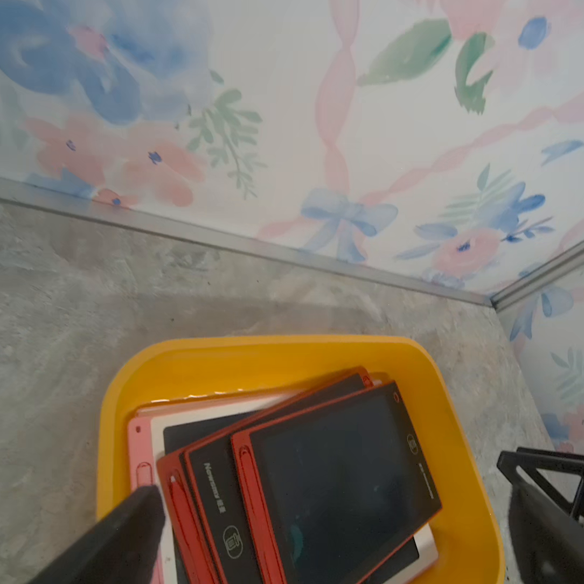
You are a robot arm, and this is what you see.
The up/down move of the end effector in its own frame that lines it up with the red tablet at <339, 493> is 22.1 cm down.
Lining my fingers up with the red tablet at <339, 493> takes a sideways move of 0.2 cm right.
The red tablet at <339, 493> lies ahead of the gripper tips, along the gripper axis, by 16.2 cm.
